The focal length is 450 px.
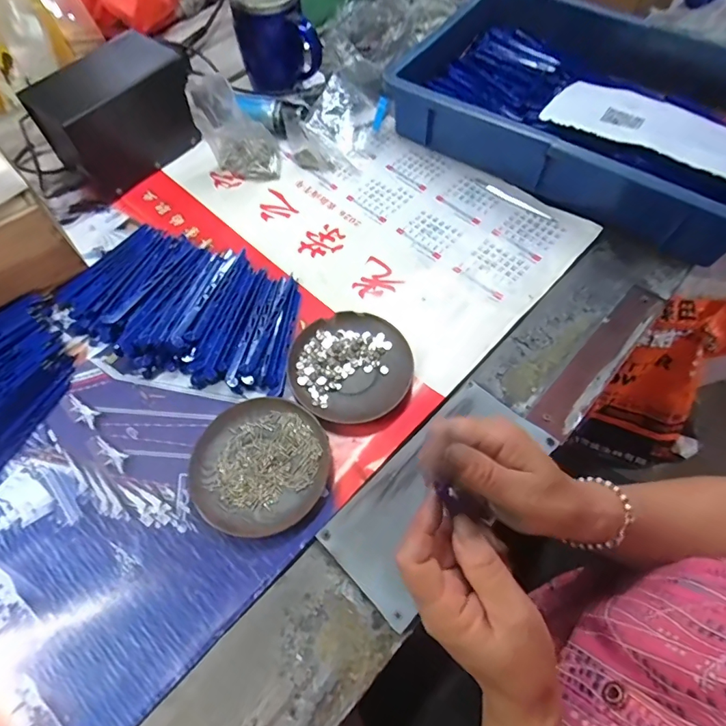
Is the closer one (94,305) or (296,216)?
(94,305)

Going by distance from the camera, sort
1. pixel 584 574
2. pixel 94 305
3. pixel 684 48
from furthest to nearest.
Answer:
1. pixel 684 48
2. pixel 94 305
3. pixel 584 574

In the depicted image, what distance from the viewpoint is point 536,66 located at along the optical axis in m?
0.609

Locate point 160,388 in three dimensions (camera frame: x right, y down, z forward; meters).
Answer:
(-0.195, 0.025, 0.426)

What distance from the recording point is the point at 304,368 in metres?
0.420

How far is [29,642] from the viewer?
325mm

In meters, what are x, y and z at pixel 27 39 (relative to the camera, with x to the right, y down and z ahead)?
(-0.416, -0.400, 0.546)

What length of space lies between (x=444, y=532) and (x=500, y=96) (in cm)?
55.5

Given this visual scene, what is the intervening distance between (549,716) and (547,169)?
483 mm

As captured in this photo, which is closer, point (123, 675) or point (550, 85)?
point (123, 675)

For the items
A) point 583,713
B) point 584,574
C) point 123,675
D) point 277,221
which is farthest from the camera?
point 277,221

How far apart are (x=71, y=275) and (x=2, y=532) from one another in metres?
0.257

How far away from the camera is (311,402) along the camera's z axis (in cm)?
40.6

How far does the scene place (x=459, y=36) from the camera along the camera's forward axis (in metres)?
0.609

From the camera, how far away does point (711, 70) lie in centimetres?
58.2

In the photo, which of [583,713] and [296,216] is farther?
[296,216]

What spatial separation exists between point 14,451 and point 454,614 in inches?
15.80

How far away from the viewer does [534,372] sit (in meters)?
0.433

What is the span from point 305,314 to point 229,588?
264mm

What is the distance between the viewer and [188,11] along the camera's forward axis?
698 mm

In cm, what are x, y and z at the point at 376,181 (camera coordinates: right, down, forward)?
(1.6, -22.5, 55.8)

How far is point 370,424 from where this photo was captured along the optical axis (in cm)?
40.3

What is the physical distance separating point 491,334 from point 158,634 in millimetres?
383
